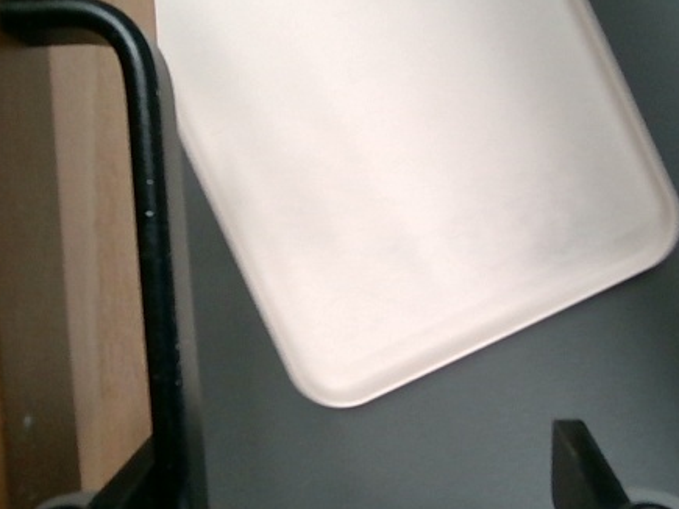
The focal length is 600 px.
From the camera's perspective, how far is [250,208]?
393mm

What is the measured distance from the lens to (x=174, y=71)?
0.393 m

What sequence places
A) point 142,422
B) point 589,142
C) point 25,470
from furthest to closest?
1. point 589,142
2. point 142,422
3. point 25,470

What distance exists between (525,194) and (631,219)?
0.073 meters

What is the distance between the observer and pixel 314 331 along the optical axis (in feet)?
1.294

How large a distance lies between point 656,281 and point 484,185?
131 mm

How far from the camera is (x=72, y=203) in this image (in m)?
0.164

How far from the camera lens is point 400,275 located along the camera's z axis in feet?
1.277

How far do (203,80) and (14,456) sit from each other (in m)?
0.303

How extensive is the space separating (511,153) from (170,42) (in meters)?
0.231

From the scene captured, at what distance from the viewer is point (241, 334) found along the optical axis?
0.397 metres

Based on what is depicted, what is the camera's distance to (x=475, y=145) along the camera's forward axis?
38.2 centimetres

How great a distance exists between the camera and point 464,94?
382 millimetres

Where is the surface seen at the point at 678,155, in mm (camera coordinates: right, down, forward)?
(225, -66, 374)

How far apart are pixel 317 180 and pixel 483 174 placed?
0.352 ft

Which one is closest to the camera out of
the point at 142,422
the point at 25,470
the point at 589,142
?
the point at 25,470

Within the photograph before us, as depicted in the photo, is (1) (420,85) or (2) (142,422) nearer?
(2) (142,422)

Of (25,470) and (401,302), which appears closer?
(25,470)

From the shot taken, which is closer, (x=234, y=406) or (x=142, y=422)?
(x=142, y=422)

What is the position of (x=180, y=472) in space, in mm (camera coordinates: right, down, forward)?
(-33, 45, 132)

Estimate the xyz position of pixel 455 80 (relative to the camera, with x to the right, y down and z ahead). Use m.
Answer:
(0.075, -0.114, 0.382)

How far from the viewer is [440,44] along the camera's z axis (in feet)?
1.251

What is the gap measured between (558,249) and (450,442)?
14.4cm
